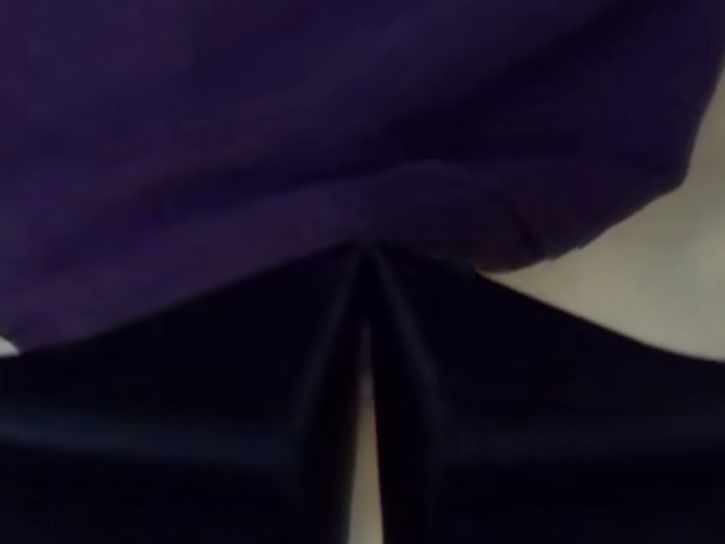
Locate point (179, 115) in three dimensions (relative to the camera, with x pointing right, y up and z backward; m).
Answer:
(-0.041, 0.034, -0.158)

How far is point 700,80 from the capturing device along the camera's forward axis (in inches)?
4.97

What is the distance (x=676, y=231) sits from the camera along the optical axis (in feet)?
0.476

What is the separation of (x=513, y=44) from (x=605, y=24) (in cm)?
1.8

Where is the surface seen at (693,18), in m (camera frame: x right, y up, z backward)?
(0.062, 0.044, -0.121)

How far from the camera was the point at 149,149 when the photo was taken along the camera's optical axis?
0.540 feet

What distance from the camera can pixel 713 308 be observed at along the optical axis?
0.150 meters

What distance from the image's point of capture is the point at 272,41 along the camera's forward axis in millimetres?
145

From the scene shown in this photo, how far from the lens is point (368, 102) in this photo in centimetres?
14.0

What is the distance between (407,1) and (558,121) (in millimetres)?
37

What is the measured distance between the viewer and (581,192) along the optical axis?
0.136m

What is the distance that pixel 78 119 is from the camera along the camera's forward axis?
16.8 centimetres

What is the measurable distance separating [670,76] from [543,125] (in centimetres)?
2.6

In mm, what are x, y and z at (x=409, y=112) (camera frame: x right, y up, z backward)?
(9, 30, -139)

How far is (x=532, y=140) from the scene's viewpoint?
138 millimetres
